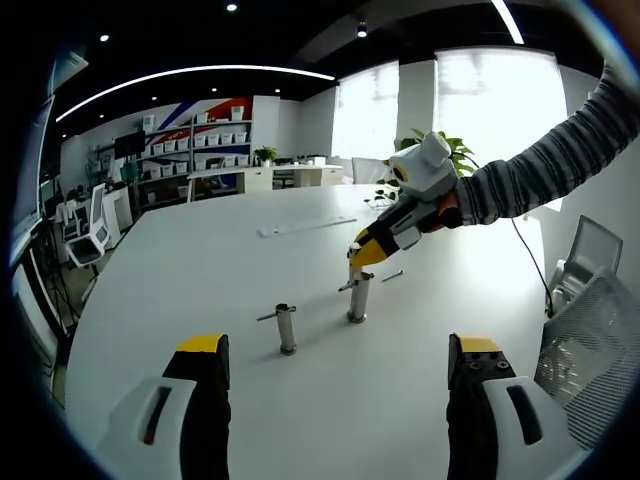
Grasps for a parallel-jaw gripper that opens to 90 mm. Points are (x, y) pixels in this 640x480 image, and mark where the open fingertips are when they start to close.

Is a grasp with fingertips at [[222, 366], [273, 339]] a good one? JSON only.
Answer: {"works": false, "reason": "finger_hits_object"}

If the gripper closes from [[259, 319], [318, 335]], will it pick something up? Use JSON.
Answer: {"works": true}

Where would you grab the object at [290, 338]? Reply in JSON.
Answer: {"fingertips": [[257, 346], [301, 318]]}

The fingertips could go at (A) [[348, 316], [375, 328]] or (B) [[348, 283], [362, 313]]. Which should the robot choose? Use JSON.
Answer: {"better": "B", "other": "misses"}

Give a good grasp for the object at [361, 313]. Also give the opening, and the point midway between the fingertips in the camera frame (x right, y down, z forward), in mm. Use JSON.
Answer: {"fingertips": [[345, 293], [371, 302]], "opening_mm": 34, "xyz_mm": [29, 65, 250]}

